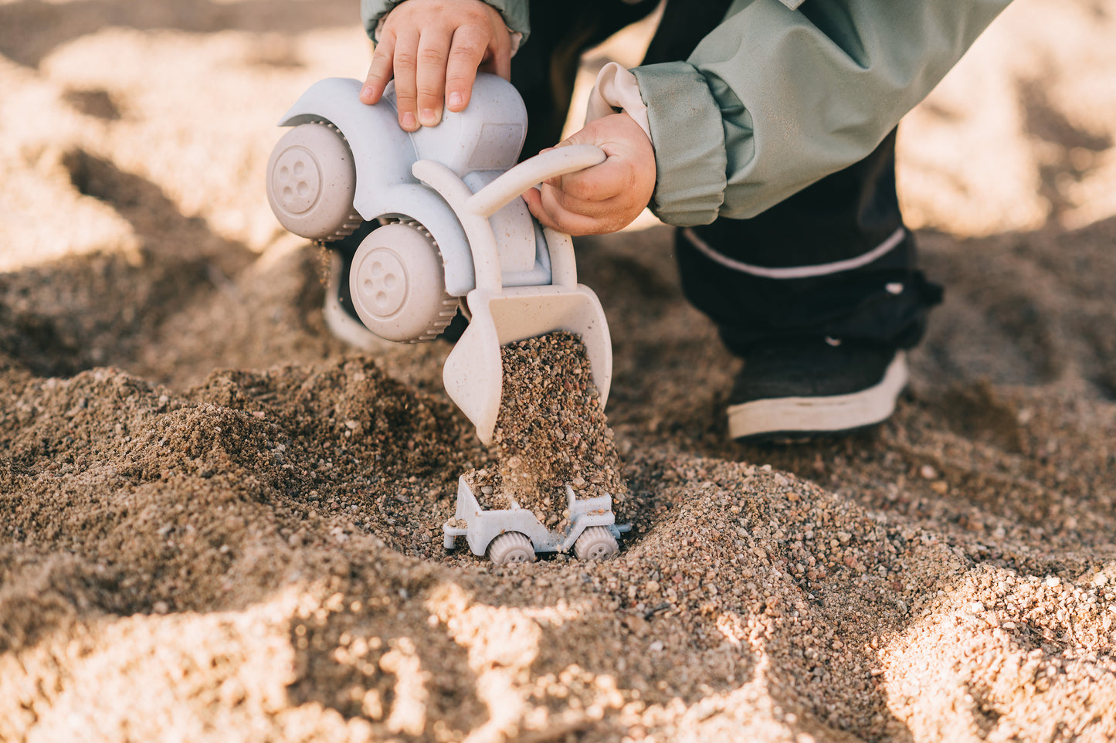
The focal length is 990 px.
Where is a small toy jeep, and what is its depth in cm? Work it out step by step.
Location: (529, 529)
Edge pixels: (442, 527), (629, 529)
Size in pixels = √((629 − 442)² + (529 − 527)²) = 187 px
Actual size ≈ 7.6 cm
Depth = focal length × actual size ÷ size in pixels = 990 × 7.6 ÷ 187 = 40.2 cm
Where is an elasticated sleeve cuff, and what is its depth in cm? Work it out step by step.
Location: (684, 143)
Edge pixels: (672, 62), (697, 223)
Size in pixels = √((697 − 672)² + (223 − 62)²) = 163 px
Actual size ≈ 6.9 cm
Depth = focal length × actual size ÷ size in pixels = 990 × 6.9 ÷ 163 = 41.9 cm
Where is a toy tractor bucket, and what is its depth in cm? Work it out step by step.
Location: (516, 301)
Edge pixels: (489, 442), (520, 163)
Size in pixels = √((520 − 489)² + (442 − 163)²) = 281 px
Actual size ≈ 11.0 cm
Depth = focal length × actual size ÷ size in pixels = 990 × 11.0 ÷ 281 = 38.8 cm
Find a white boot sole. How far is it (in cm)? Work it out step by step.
Location: (822, 409)
Edge pixels: (730, 429), (902, 389)
Size in pixels = √((902 − 730)² + (429 − 389)²) = 177 px
Actual size ≈ 9.6 cm
Depth = focal length × actual size ÷ size in pixels = 990 × 9.6 ÷ 177 = 53.7 cm
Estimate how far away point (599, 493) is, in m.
0.41
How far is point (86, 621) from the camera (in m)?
0.33
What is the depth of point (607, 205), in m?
0.40
